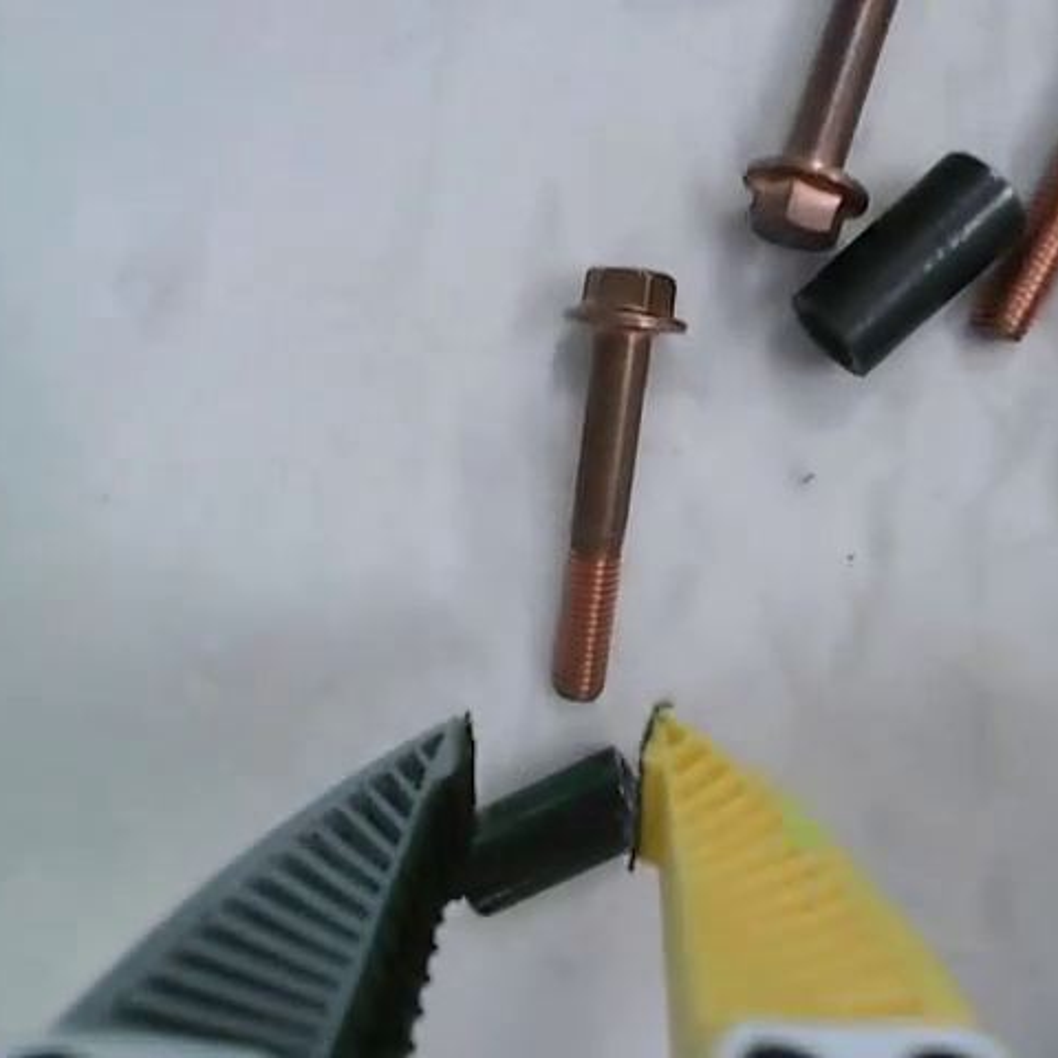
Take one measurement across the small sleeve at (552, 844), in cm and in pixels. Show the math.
Actual size ≈ 1.8 cm
Edges: (527, 784), (568, 880)
Apparent size = √((568 - 527)² + (880 - 784)²) = 104 px
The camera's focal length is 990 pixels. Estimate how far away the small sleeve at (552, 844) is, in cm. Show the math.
Distance from the camera = focal length × actual size / apparent size = 990 × 1.8 / 104 = 17.1 cm
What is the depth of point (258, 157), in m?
0.176
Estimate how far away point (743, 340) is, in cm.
17.1
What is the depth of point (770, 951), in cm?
7.6
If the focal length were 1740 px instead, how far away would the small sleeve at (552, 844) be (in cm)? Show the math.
Distance from the camera = focal length × actual size / apparent size = 1740 × 1.8 / 104 = 30.1 cm
